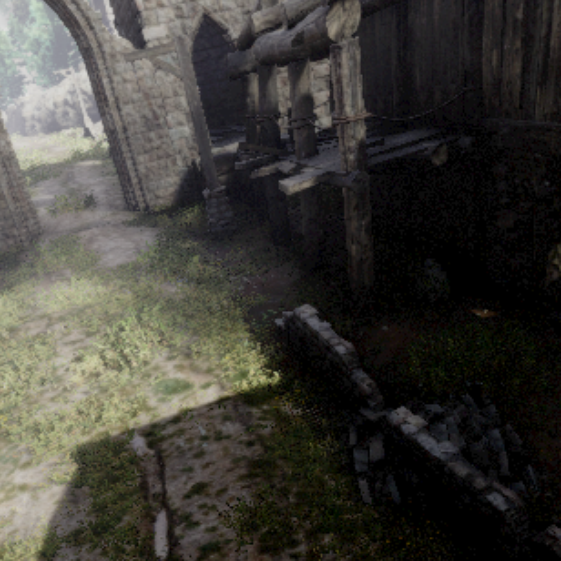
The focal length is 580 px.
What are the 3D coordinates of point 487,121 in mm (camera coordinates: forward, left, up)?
(9533, -3123, 2339)

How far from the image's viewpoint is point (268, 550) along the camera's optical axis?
532 cm

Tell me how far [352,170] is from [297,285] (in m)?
3.14

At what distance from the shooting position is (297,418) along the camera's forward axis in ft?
24.5

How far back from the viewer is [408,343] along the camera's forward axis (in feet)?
29.4

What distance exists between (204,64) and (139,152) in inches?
289

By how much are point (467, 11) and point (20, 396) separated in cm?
911

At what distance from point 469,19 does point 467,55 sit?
1.61 feet

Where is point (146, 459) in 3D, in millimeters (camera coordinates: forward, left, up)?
(7074, 1710, -2304)

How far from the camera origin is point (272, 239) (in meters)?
14.9

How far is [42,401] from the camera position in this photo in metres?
8.92

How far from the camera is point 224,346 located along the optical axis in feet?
31.2

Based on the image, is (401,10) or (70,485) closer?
(70,485)

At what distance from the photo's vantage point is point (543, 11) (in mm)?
8173

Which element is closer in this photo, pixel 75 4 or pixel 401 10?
pixel 401 10

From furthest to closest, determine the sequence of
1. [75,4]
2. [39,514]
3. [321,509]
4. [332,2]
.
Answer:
[75,4] > [332,2] > [39,514] > [321,509]

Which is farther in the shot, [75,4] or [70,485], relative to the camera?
[75,4]

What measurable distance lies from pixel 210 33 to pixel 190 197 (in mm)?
8571

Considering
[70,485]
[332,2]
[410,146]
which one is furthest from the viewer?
[410,146]

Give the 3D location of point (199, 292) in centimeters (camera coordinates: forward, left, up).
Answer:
(1164, 165, -31)

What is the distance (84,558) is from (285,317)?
490cm

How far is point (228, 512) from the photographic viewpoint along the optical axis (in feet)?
19.4

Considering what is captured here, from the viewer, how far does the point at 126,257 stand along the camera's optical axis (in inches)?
598
